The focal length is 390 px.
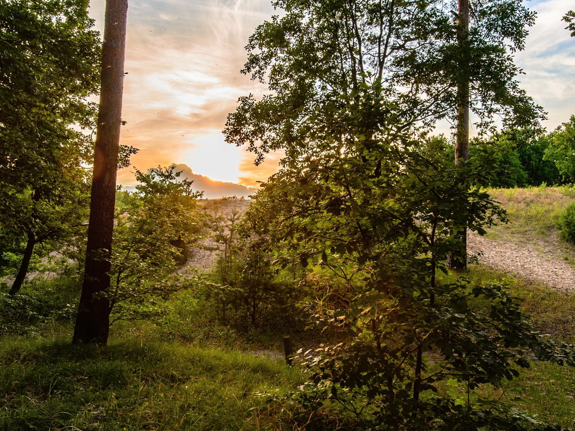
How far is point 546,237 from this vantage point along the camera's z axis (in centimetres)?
2119

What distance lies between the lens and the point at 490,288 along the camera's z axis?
12.2 ft

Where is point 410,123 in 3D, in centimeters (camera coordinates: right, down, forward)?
(126, -100, 421)

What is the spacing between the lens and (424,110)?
41.5ft

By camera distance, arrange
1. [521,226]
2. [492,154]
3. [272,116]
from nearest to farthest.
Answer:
1. [492,154]
2. [272,116]
3. [521,226]

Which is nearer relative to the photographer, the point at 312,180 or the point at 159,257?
the point at 312,180

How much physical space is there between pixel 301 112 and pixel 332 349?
10.00 m

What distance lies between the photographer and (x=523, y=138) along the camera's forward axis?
42.1ft

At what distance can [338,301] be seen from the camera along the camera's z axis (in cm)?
423

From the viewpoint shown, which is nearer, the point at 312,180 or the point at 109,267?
the point at 312,180

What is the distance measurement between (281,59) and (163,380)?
11148mm

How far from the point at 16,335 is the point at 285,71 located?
1073 cm

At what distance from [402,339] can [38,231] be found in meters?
8.50

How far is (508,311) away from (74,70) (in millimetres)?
8780

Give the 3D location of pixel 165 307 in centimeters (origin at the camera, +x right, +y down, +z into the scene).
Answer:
(-271, 196, 840)

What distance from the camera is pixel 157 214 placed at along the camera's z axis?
23.9ft

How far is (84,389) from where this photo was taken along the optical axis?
486cm

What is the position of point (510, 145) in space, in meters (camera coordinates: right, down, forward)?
(4.92, -1.65, 9.25)

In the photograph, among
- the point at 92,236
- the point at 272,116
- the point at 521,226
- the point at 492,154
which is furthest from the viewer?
the point at 521,226

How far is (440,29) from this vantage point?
39.7 ft

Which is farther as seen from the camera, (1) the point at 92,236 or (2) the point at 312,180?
(1) the point at 92,236

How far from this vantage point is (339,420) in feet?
15.8

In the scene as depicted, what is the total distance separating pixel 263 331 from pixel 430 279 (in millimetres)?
8180
